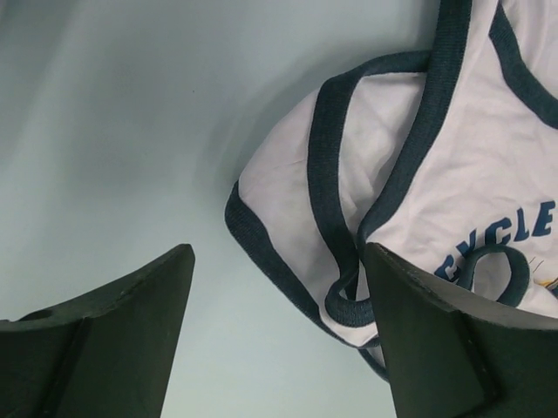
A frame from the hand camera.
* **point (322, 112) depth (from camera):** 170 millimetres.
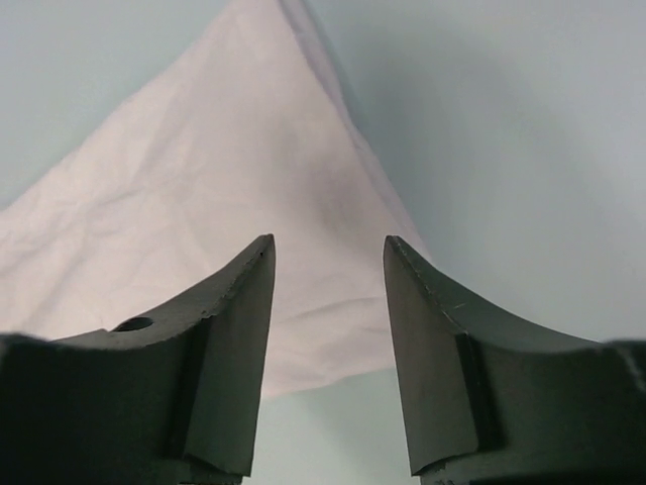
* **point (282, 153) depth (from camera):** 236 millimetres.
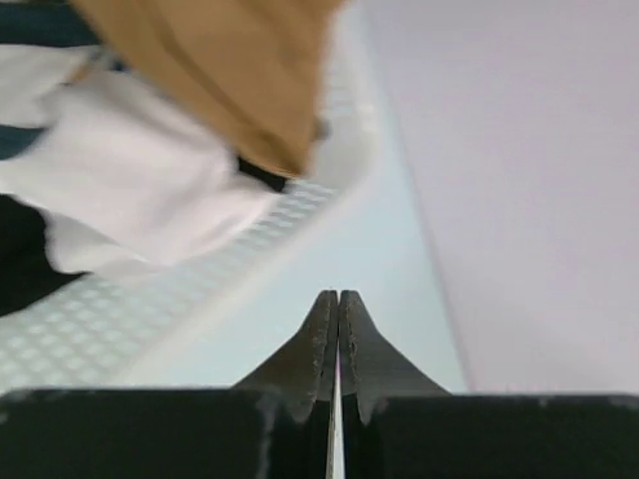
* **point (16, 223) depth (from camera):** 253 millimetres.
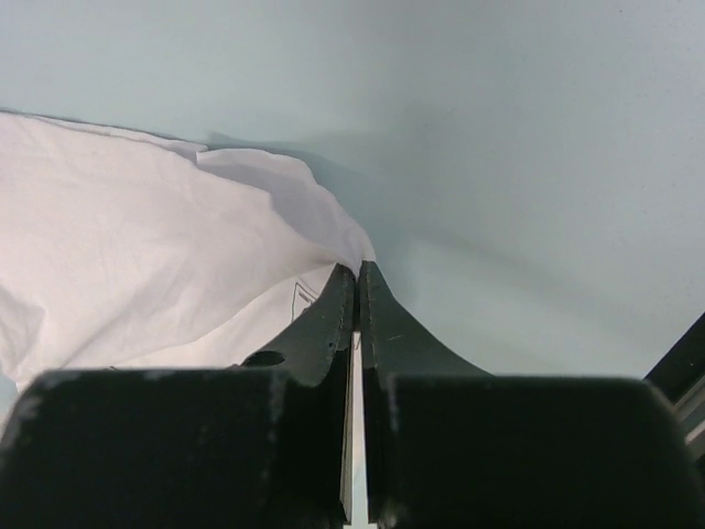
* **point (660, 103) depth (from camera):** 144 millimetres.
